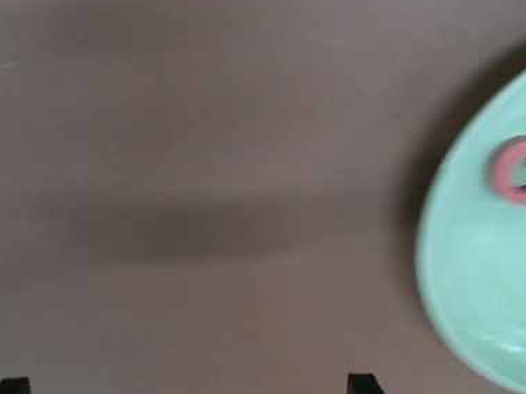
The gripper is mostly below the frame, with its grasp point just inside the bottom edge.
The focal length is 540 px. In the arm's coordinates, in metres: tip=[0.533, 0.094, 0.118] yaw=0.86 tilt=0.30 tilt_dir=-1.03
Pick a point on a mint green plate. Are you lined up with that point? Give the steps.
Mint green plate: at (493, 252)
Where the gripper would land: (223, 213)
Error right in the picture ~ 0.134 m
Error up in the picture ~ -0.015 m
Picture right, in the arm's axes = (cos(yaw), sin(yaw)) = (cos(0.86), sin(0.86)) = (0.652, 0.758)
Picture up, in the arm's axes = (-sin(yaw), cos(yaw)) = (-0.758, 0.652)
Move = error right * picture right + error up * picture up = 0.134 * (0.652, 0.758) + (-0.015) * (-0.758, 0.652) = (0.099, 0.092) m
New position = tip + move = (0.533, 0.094) + (0.099, 0.092) = (0.632, 0.186) m
Distance to move = sqrt(0.099**2 + 0.092**2) = 0.135 m
Lined up (within 0.02 m)? 0.135 >= 0.02, so no
